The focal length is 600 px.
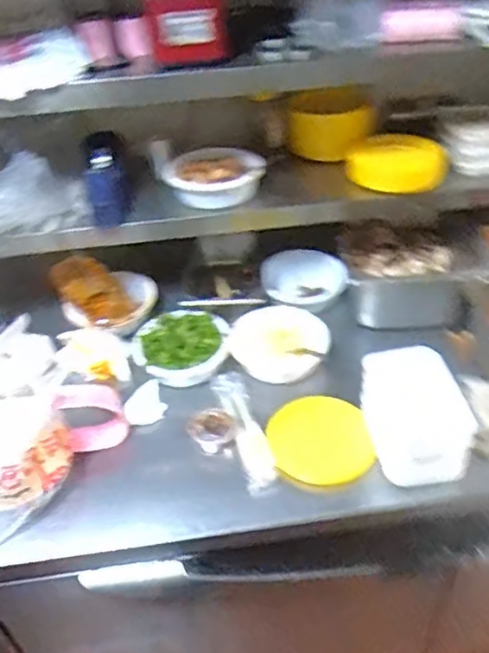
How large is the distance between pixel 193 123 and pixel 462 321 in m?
0.64

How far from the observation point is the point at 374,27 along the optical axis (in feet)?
3.27

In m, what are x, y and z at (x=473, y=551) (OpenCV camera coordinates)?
(0.360, 0.352, 0.935)

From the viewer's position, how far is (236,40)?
1338mm

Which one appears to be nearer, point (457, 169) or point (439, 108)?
point (457, 169)

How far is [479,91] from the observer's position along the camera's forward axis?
122.0cm

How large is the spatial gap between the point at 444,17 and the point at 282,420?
731 millimetres

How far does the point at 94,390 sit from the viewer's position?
99.1 centimetres

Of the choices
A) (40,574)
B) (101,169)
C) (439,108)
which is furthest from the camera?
(439,108)

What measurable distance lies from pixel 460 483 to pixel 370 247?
560 mm

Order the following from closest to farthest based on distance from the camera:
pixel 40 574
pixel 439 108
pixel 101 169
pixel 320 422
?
pixel 40 574 < pixel 320 422 < pixel 101 169 < pixel 439 108

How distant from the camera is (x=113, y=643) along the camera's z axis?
3.609 feet

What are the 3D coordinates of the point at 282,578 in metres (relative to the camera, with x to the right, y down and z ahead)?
(0.057, 0.374, 0.902)

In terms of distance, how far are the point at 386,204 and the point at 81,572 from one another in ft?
2.75

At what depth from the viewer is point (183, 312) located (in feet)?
3.86

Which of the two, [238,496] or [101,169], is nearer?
[238,496]

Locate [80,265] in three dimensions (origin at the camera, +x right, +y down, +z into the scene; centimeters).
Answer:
(-30.5, -11.5, 113.1)

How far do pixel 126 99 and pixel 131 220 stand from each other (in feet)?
0.71

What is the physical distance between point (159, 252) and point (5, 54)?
435mm

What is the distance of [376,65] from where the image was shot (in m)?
1.08

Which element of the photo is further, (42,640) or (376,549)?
(42,640)

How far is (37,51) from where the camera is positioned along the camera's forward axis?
994 mm

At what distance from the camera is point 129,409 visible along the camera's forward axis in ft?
3.54
